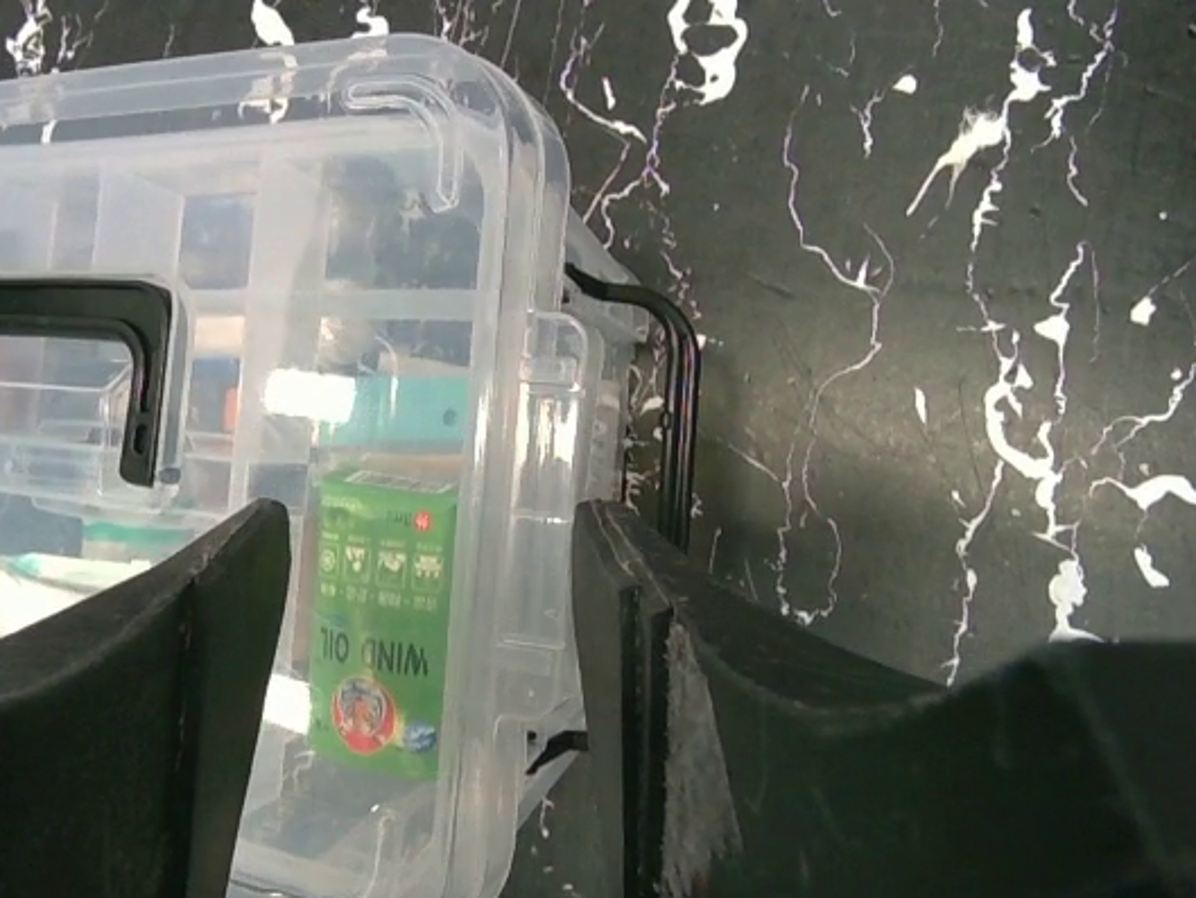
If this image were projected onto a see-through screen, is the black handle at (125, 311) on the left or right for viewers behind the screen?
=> right
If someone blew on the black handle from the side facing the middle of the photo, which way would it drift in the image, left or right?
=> left
